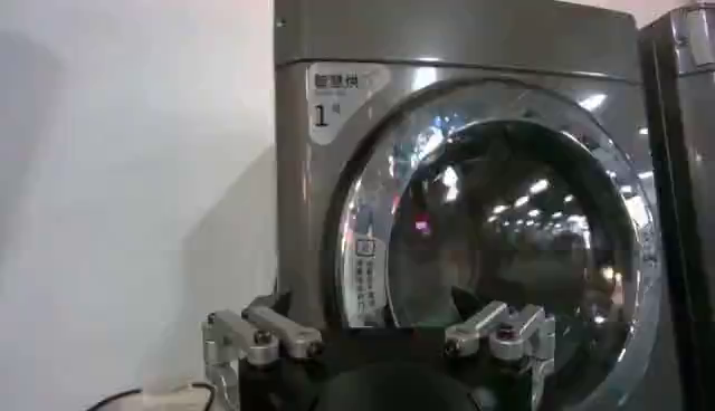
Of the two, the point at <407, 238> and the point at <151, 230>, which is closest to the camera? The point at <407, 238> is in front.
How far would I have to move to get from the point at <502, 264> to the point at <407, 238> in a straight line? roughly 18.2 centimeters
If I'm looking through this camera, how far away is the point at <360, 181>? The camera is 50.3 centimeters from the point at <360, 181>.
